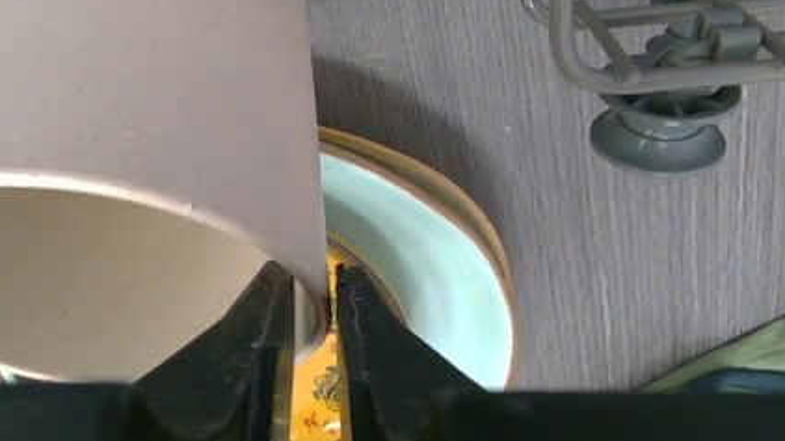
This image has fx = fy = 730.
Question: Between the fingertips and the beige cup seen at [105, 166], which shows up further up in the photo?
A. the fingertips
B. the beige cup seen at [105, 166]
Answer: B

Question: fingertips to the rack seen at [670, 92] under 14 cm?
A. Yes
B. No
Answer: A

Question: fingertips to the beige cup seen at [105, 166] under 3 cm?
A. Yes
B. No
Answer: B

